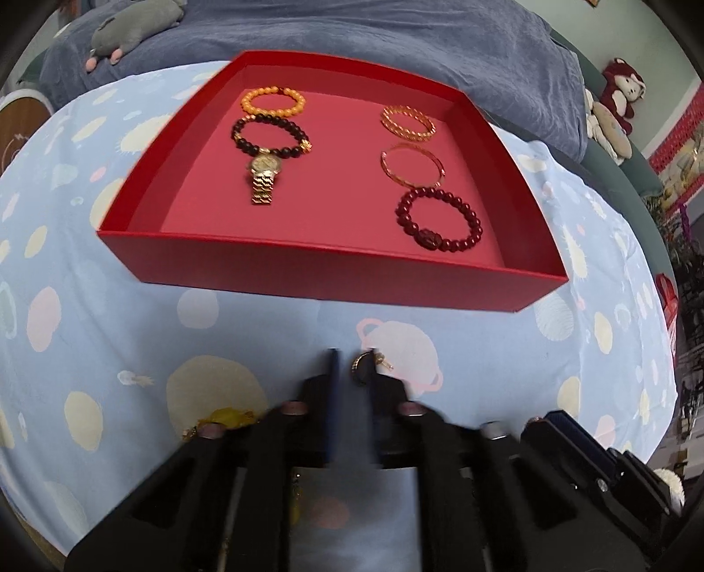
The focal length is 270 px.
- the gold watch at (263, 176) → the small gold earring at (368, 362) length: 122 mm
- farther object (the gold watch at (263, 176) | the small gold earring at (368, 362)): the gold watch
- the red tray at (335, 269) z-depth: 107 mm
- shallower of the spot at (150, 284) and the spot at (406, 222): the spot at (150, 284)
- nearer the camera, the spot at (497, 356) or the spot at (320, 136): the spot at (497, 356)
